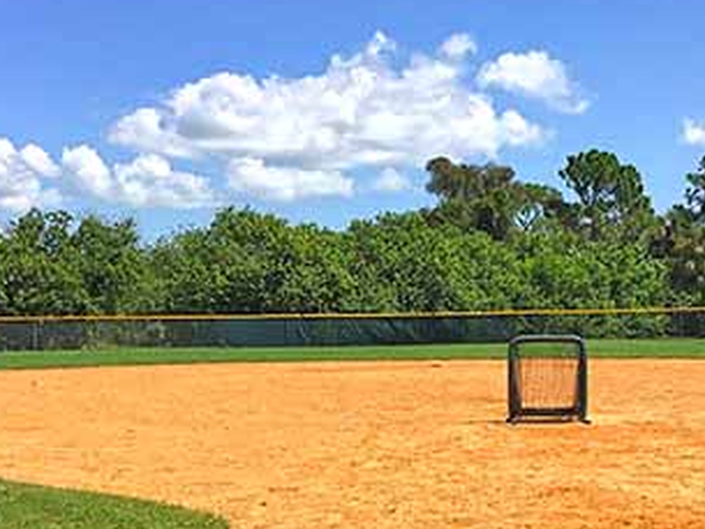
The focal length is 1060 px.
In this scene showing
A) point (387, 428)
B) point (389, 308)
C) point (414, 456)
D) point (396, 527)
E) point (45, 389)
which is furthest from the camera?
point (389, 308)

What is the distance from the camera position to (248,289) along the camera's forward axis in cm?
4443

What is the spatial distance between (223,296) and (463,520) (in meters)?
37.1

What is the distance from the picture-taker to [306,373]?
26914mm

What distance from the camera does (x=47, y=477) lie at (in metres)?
10.5

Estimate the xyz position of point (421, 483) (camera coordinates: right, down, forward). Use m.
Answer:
(0.65, 2.07, 9.79)

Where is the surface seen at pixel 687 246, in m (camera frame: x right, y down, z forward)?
(16.13, -0.89, 50.27)

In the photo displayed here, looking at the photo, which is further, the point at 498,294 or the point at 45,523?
the point at 498,294

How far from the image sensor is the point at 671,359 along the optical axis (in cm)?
2995

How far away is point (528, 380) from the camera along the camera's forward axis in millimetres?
20402

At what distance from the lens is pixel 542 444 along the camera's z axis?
40.0 ft

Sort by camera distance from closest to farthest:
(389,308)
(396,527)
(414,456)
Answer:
(396,527) < (414,456) < (389,308)

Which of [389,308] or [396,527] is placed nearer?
[396,527]

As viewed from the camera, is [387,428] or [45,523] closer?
[45,523]

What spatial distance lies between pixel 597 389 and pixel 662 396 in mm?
1756

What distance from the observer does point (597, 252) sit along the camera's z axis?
171 feet

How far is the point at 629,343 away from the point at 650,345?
5.97 ft

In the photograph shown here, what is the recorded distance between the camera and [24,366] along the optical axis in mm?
31095

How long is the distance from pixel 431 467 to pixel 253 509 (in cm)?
255

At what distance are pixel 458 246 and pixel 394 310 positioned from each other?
6.79 metres

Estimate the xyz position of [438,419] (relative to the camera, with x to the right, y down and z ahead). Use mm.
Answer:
(1248, 2258, 15225)

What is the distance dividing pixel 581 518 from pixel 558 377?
483 inches

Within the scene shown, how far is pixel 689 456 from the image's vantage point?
1106cm
